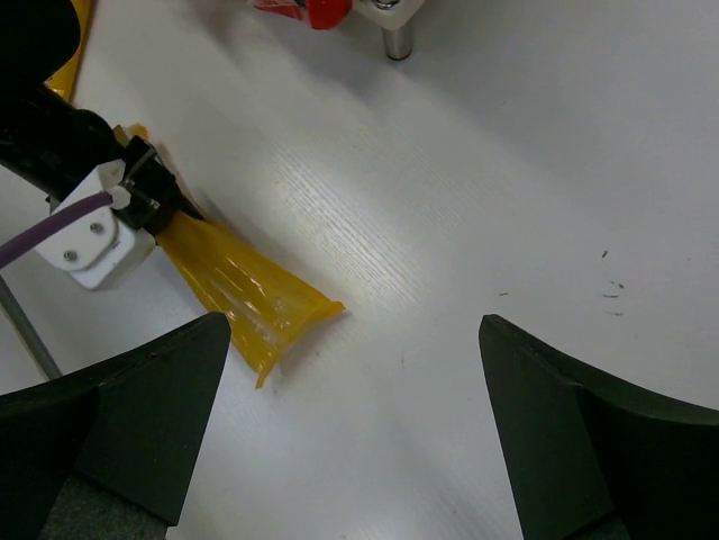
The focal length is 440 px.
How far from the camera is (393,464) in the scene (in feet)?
1.13

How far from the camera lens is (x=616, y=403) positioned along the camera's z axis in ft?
0.24

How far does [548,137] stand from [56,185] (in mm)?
371

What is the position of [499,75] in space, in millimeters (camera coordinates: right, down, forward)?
(117, -172, 395)

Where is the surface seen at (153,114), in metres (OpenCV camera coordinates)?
(-0.221, -0.156, 0.448)

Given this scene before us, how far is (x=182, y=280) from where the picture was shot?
1.325 ft

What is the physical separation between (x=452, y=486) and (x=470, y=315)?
13.1 cm

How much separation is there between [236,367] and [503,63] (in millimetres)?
360

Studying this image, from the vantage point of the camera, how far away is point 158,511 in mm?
103

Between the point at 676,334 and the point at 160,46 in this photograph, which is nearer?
the point at 676,334

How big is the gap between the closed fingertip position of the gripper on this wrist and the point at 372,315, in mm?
222

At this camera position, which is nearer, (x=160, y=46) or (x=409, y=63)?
(x=409, y=63)

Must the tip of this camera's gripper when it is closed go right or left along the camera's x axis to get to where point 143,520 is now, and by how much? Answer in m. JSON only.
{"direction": "left", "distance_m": 0.044}

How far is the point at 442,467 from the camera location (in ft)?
1.11

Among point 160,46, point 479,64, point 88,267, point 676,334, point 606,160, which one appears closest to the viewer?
point 88,267

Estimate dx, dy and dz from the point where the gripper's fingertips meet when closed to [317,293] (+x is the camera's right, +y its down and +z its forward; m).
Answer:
(-0.038, 0.003, 0.220)

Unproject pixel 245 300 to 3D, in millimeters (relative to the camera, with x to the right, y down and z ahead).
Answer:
(-100, 27, 357)

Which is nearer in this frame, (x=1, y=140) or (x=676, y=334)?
(x=1, y=140)

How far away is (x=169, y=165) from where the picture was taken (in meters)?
0.43

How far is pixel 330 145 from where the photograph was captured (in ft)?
1.34

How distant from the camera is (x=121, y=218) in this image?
235 mm

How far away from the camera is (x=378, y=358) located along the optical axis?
1.186ft

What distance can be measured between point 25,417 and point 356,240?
1.072 feet

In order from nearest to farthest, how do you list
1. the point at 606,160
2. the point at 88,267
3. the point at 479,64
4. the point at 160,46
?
the point at 88,267 < the point at 606,160 < the point at 479,64 < the point at 160,46

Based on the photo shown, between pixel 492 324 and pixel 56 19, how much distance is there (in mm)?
252

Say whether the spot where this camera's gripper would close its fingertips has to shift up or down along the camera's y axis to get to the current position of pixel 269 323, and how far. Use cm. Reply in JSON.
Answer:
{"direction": "down", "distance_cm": 2.6}

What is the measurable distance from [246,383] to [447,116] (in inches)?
11.52
